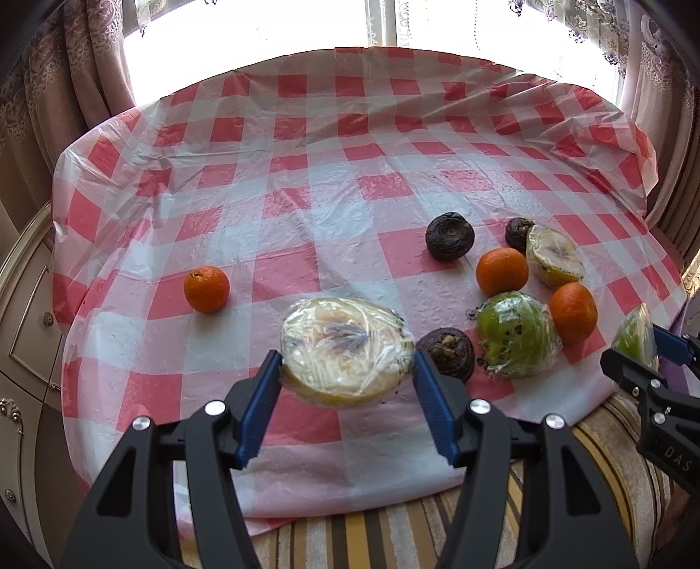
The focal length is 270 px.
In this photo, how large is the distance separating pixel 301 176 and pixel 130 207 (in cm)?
26.4

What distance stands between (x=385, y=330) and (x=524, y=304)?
91 millimetres

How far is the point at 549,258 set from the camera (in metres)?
0.168

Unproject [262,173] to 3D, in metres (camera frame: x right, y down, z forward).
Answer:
(-0.122, -0.162, 0.343)

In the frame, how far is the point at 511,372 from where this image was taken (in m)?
0.136

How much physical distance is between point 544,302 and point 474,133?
40.7 cm

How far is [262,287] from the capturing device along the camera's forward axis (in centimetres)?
21.1

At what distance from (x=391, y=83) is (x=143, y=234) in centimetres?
51.2

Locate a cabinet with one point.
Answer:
[26,307]

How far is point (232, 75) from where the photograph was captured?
0.362 metres

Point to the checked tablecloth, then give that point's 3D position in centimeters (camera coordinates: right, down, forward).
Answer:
[306,131], at (-7.2, -26.9, 40.4)

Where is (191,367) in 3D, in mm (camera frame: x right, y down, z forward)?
(-116, 58, 169)

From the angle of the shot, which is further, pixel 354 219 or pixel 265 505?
pixel 354 219

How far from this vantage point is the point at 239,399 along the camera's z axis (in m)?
0.080

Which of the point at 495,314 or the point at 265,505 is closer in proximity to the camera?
the point at 265,505

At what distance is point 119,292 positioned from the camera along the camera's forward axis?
0.199 meters

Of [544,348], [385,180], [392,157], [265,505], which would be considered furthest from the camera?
[392,157]

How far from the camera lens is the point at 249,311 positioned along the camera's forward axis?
19.7 cm

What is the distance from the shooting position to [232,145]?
14.70 inches
